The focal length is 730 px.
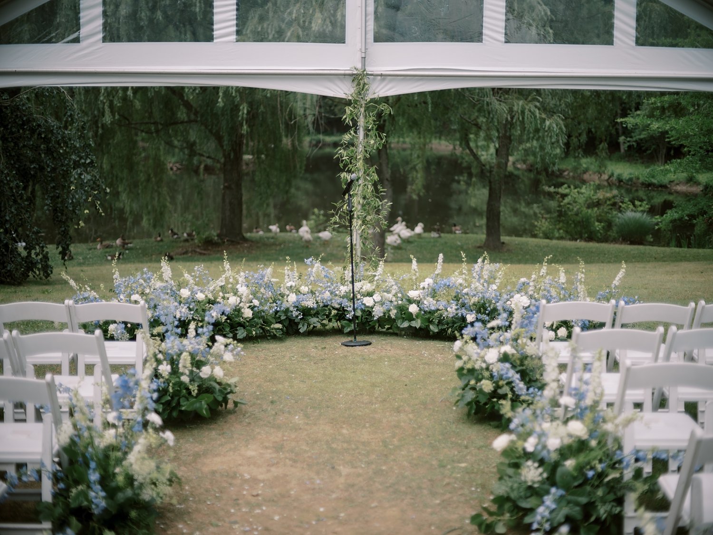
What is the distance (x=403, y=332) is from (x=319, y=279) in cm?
102

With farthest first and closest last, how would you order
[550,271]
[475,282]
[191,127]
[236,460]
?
[191,127] → [550,271] → [475,282] → [236,460]

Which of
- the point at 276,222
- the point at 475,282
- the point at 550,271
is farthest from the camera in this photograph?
the point at 276,222

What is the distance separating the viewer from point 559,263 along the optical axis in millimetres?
13344

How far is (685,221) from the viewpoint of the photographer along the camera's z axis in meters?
17.2

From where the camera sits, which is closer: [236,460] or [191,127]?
[236,460]

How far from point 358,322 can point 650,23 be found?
14.0ft

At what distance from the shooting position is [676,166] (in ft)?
41.5

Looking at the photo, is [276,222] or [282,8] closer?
[282,8]

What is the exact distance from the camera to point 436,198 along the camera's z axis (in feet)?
74.6

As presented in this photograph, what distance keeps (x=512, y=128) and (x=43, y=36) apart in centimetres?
848

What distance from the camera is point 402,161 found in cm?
2481

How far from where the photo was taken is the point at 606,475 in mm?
3088

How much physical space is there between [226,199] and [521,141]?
6183 mm

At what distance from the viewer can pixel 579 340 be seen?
11.5 ft

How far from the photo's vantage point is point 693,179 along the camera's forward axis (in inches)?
658

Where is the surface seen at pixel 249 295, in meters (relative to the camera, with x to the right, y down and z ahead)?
(-1.01, 0.26, 6.88)

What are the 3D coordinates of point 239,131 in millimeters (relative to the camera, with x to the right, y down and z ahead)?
(-2259, -2627, 14086)

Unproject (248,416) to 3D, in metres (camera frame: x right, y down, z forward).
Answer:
(-0.71, 0.98, 4.80)

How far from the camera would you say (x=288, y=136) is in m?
14.3

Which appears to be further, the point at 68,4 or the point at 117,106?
the point at 117,106

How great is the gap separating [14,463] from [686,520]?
2707 mm

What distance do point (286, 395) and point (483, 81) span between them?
411cm
